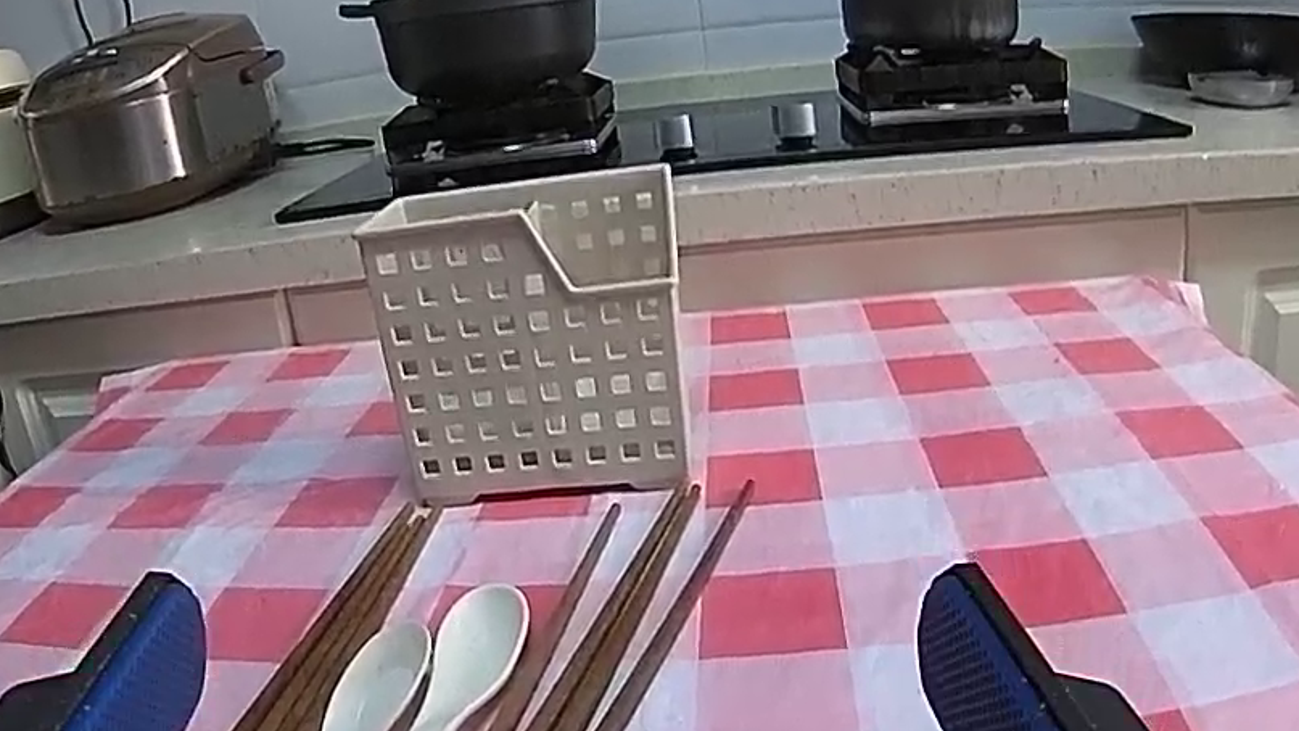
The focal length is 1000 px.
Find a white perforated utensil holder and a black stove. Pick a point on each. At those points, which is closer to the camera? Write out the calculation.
White perforated utensil holder: at (525, 306), depth ≈ 46.5 cm
Black stove: at (882, 102), depth ≈ 89.2 cm
Compare the depths: 46.5 < 89.2
Answer: white perforated utensil holder
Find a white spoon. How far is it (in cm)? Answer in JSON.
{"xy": [490, 619], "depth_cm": 37.3}
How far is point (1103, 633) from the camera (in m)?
0.32
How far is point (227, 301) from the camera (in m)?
0.80
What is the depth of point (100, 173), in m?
1.00
